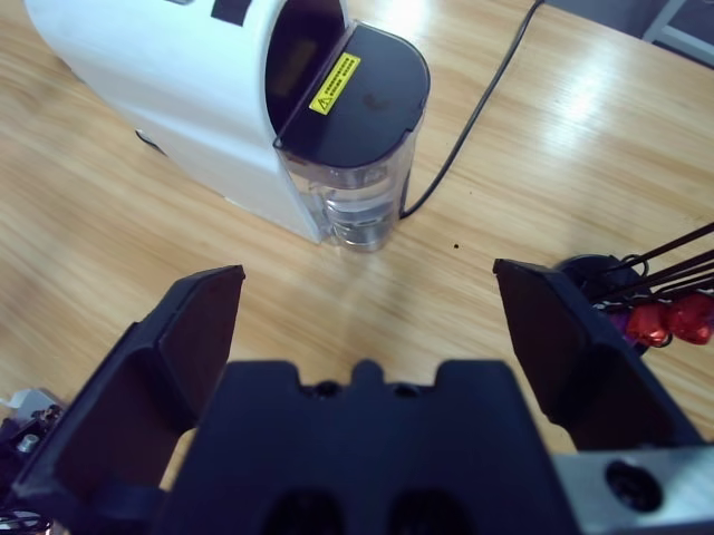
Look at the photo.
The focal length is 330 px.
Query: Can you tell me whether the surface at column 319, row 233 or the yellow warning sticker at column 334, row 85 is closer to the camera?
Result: the yellow warning sticker at column 334, row 85
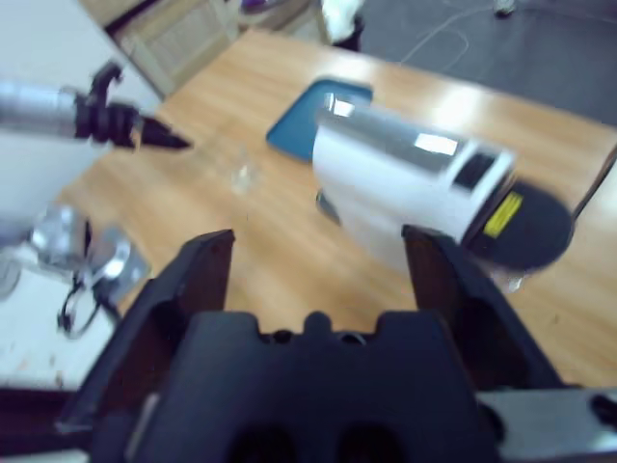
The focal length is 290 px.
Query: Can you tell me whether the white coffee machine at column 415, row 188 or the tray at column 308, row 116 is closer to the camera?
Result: the white coffee machine
